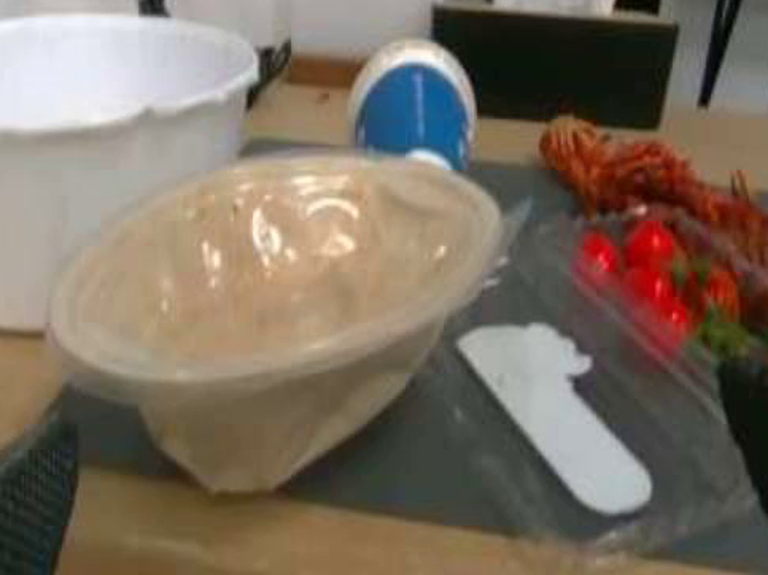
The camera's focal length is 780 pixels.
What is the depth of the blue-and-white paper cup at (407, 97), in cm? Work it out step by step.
Real size ≈ 8.3 cm
Edges: (353, 85), (476, 113)
Apparent size = sqrt((476 - 353)^2 + (113 - 85)^2) = 126 px
Depth = focal length * real size / apparent size = 780 * 8.3 / 126 = 51.4 cm
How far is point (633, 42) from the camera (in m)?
0.723
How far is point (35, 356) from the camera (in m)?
0.390
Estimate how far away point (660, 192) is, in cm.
54.2
